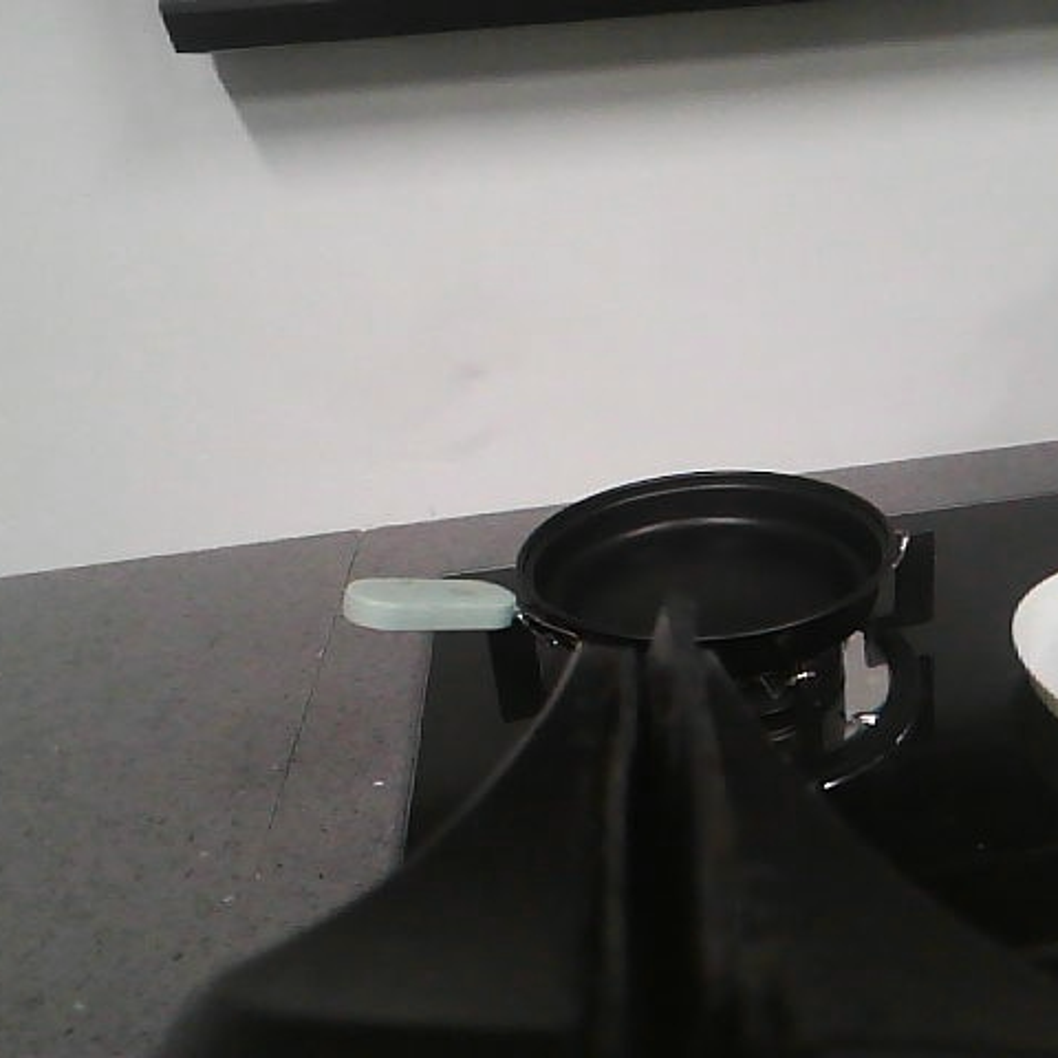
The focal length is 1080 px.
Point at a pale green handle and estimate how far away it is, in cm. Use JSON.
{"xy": [393, 605], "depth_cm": 38.8}
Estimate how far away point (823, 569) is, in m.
0.504
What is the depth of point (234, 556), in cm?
74.0
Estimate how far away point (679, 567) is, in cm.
53.2
